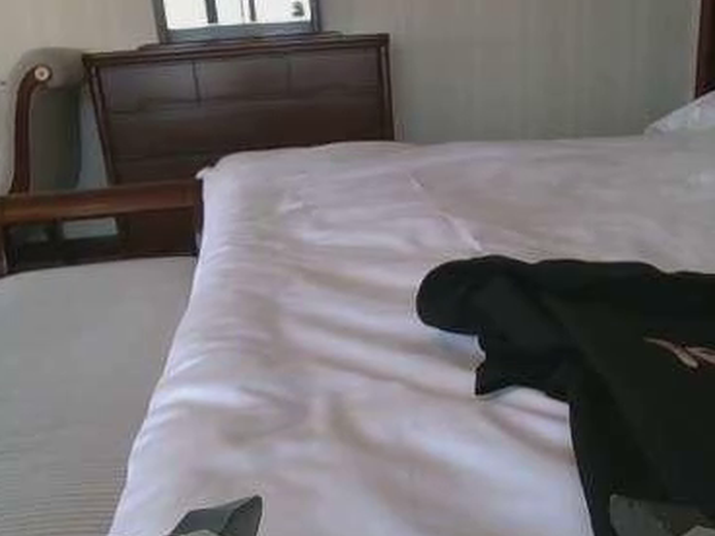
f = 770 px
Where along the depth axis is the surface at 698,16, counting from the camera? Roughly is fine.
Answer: About 12 feet.
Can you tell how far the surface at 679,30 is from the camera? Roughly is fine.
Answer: That's 12 feet.
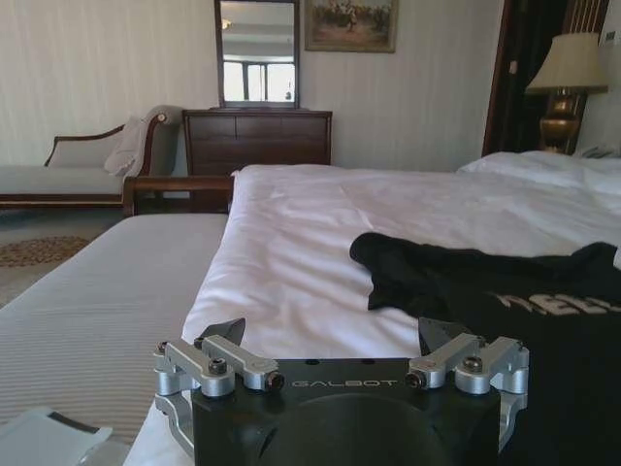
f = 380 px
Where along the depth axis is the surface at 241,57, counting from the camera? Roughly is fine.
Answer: About 11 feet.
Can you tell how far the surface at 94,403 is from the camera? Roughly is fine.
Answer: That's 2 feet.
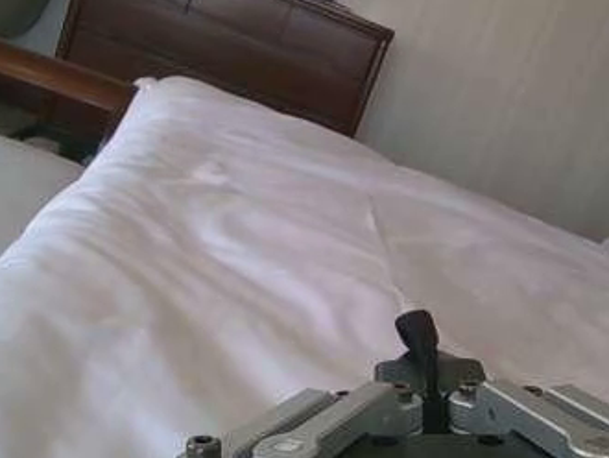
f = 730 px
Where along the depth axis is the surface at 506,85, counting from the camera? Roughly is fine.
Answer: About 11 feet.
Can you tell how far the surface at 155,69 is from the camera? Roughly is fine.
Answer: That's 9 feet.
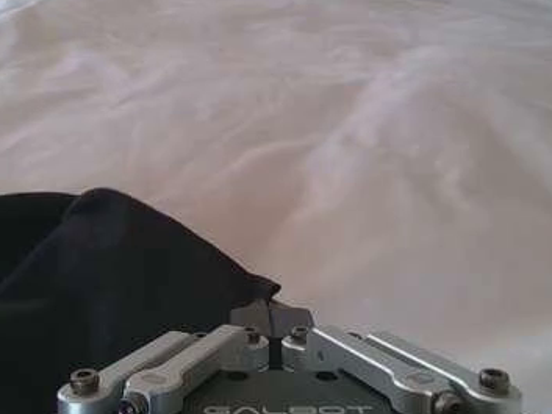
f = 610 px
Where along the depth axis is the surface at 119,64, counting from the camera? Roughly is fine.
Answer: About 2 feet.
